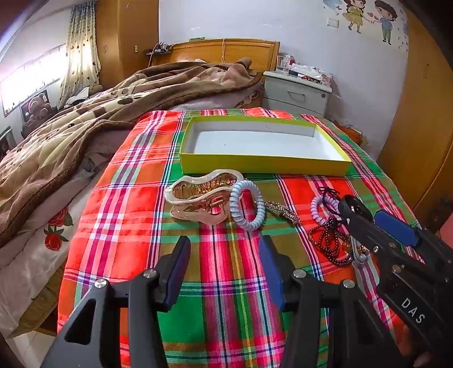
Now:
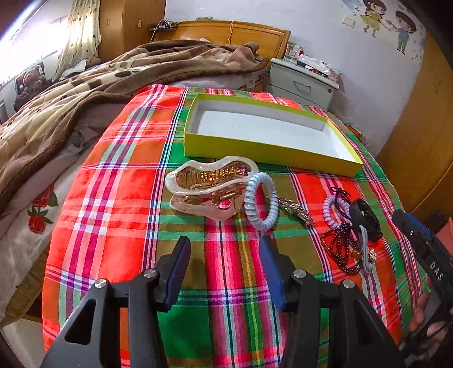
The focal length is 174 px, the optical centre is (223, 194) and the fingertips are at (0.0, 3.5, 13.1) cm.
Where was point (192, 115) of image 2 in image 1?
[188, 137]
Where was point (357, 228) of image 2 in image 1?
[346, 222]
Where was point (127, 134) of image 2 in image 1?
[132, 158]
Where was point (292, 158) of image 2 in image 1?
[282, 166]
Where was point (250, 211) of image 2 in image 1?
[236, 214]
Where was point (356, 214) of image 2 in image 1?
[344, 210]
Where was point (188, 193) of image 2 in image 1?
[182, 202]
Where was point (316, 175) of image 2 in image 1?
[305, 178]
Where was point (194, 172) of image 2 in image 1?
[189, 185]
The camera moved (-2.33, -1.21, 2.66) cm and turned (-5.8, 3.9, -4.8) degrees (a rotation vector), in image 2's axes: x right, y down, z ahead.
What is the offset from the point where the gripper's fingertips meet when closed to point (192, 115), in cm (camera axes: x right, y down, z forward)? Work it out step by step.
Match in image 1: (188, 137)
Lens distortion: too large to triangulate
Estimated depth: about 24.2 cm
Right of the camera: about -4.8 cm
Down from the camera: about -11.9 cm
From the fingertips = (right, down, depth) - fingertips = (-4.8, -11.9, 24.2) - (0.0, 3.5, 13.1) = (-4.8, -15.4, 11.1) cm
Is that point where the fingertips would close? no
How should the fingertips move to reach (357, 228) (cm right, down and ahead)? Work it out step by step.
Match in image 1: (346, 222)
Lens distortion: too large to triangulate
Estimated depth: about 15.3 cm
Right of the camera: about 15.2 cm
Down from the camera: about 3.8 cm
From the fingertips = (right, down, depth) - fingertips = (15.2, 3.8, 15.3) - (0.0, 3.5, 13.1) = (15.2, 0.3, 2.2) cm
Is that point where the fingertips would close? no
